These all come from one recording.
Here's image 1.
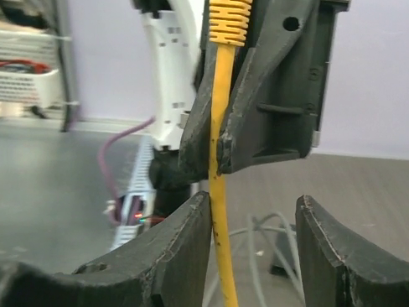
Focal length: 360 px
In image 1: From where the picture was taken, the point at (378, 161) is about 85.9 cm away.
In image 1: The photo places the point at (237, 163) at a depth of 13.3 cm.
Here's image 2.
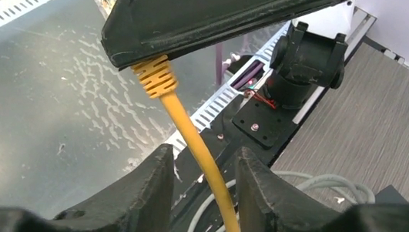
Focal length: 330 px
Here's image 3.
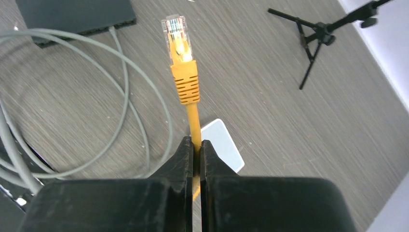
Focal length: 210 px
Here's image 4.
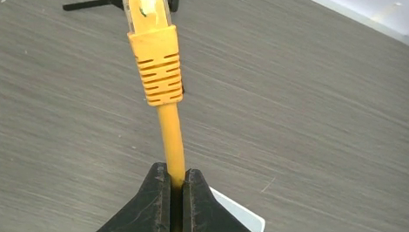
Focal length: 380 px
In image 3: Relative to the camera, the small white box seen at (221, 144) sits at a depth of 39.5 cm.
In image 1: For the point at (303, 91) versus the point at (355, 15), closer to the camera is the point at (303, 91).
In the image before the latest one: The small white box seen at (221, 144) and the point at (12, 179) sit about 33.7 cm from each other.
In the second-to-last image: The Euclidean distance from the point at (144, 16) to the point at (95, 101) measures 17.6 cm.
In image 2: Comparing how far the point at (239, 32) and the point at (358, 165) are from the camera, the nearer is the point at (239, 32).
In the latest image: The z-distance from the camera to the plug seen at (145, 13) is 10.4 cm.
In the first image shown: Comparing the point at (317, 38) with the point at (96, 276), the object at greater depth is the point at (317, 38).
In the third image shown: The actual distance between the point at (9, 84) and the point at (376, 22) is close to 58.5 cm.
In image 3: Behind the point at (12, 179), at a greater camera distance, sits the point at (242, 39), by 12.1 cm.
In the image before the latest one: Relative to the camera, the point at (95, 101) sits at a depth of 35.1 cm.
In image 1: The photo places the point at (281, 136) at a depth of 18.1 cm.
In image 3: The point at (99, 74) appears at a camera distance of 35.5 cm.
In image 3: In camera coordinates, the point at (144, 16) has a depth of 37.9 cm.
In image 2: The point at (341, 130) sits 50.9 cm from the camera.
